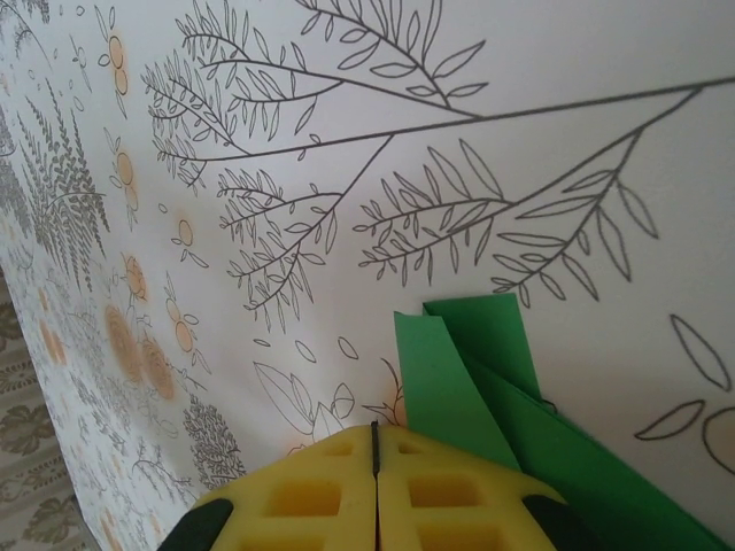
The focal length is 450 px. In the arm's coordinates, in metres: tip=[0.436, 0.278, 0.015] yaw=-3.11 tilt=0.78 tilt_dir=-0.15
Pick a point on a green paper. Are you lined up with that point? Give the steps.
Green paper: pixel (448, 410)
Spot straight below the gripper: (382, 442)
Offset right in the image ≈ 0.017 m
Offset up in the image ≈ 0.016 m
Image right, in the arm's axes = (cos(yaw), sin(yaw)) = (cos(-3.11), sin(-3.11)) = (-1.000, -0.032)
Image up, in the arm's axes = (-sin(yaw), cos(yaw)) = (0.032, -1.000)
Move = offset right × image right + offset up × image up = 0.017 × (-1.000, -0.032) + 0.016 × (0.032, -1.000) = (-0.016, -0.017) m
Target = tip + move = (0.436, 0.278) + (-0.016, -0.017) = (0.420, 0.261) m
Distance to move = √((-0.016)² + (-0.017)²) = 0.023 m
Lined up (within 0.02 m)? 0.023 ≥ 0.02, so no
